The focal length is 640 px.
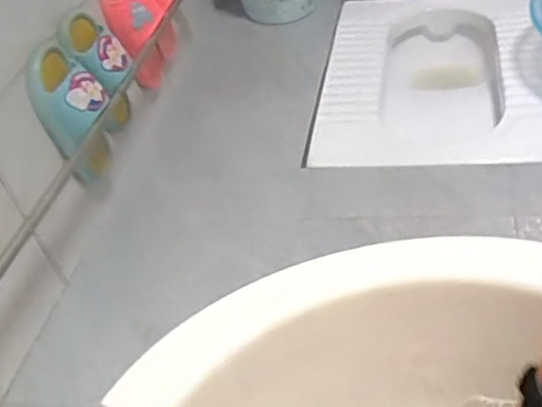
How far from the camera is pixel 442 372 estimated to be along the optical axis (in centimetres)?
60.7

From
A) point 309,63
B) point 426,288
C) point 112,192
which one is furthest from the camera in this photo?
point 309,63

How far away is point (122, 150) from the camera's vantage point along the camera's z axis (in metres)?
1.066

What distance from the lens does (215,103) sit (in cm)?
118.8

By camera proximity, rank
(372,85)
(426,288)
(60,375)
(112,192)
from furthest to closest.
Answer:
(372,85) > (112,192) > (60,375) > (426,288)

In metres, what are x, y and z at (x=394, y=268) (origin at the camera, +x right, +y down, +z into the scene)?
(0.108, 0.056, 0.564)

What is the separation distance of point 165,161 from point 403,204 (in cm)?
40.5

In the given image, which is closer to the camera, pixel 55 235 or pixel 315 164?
pixel 55 235

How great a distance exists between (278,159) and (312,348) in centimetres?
58.8

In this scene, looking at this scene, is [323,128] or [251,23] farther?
[251,23]

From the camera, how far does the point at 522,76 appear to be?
1102 millimetres

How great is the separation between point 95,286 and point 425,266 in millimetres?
505

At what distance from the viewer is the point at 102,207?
101.0 cm

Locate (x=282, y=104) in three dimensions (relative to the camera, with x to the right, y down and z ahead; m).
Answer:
(0.023, -0.188, 1.206)

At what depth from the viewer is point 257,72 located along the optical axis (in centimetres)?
126.8

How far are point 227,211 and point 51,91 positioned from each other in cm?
33.0

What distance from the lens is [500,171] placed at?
0.938m

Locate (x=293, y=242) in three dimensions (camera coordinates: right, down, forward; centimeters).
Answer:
(3.3, 5.2, 89.6)

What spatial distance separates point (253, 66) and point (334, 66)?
0.553 feet

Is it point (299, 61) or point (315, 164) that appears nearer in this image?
point (315, 164)

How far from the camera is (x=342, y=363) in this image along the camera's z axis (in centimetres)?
58.4

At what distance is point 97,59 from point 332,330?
22.07 inches

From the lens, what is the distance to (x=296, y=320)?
55.1 centimetres
